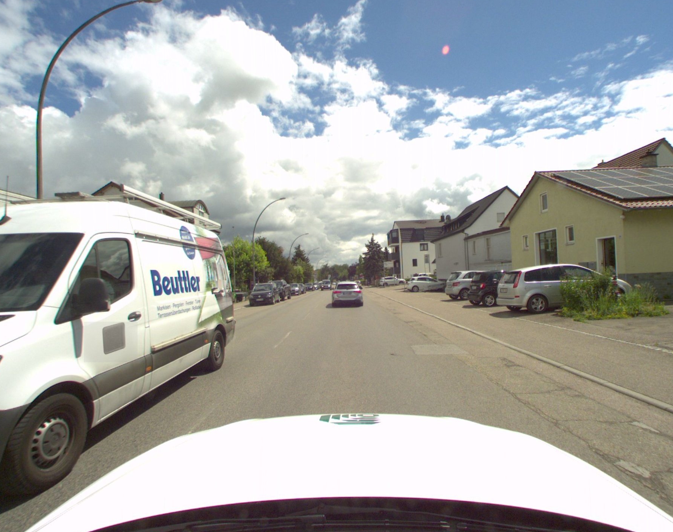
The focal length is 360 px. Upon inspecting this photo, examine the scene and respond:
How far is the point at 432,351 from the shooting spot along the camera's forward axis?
24.1 feet

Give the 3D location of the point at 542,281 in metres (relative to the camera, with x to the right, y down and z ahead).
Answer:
(6.83, 0.50, 11.90)

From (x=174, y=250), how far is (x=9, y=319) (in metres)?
2.35

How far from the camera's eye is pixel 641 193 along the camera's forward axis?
14.0 metres

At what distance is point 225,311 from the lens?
23.0 ft

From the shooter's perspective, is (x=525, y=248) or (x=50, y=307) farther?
(x=525, y=248)

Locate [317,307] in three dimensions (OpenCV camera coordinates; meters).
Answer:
(-1.01, 2.30, 20.20)

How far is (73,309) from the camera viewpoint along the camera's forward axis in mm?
3267

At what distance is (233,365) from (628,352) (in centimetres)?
691

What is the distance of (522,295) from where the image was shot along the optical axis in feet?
39.1

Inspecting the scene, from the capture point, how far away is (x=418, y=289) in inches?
1426

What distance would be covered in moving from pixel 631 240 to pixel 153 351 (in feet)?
54.6

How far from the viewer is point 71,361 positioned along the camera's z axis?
3102mm

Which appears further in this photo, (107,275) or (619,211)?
(619,211)

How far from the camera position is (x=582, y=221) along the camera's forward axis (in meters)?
16.3

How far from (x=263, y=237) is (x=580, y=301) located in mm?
41543

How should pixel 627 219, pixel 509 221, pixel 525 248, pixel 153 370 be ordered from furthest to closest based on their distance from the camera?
pixel 509 221 > pixel 525 248 > pixel 627 219 > pixel 153 370

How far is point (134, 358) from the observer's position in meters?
4.04

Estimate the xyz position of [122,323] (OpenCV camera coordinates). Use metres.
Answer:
(-2.23, 0.60, 3.85)

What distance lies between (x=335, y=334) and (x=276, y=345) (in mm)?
2088

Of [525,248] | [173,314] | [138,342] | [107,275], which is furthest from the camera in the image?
[525,248]

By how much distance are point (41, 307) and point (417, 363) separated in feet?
17.5

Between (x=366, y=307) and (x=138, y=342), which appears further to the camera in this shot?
(x=366, y=307)
